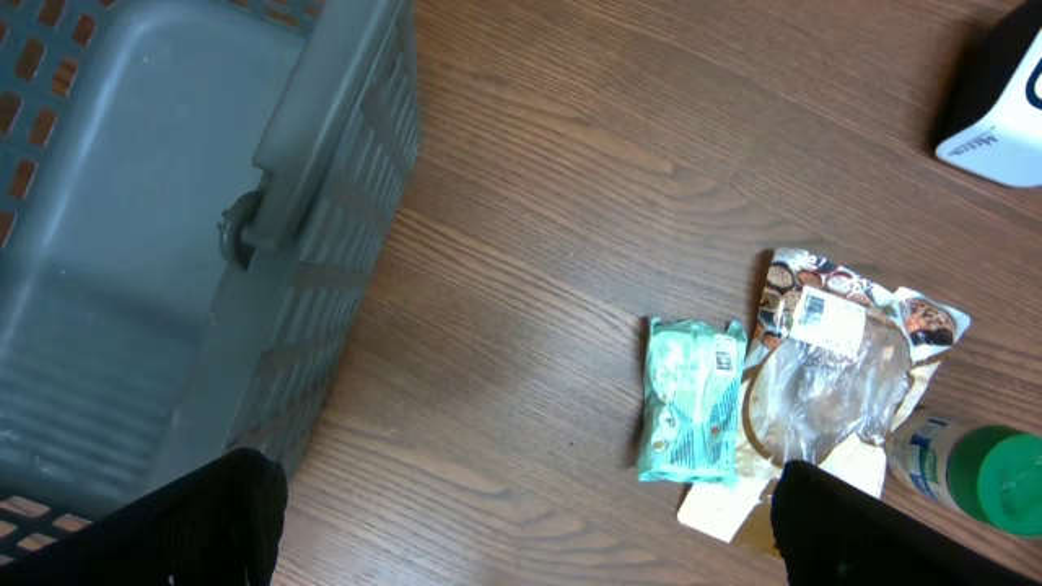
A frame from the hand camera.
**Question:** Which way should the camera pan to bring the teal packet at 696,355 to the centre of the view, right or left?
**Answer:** Right

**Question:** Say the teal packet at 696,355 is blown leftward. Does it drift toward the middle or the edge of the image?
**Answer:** The middle

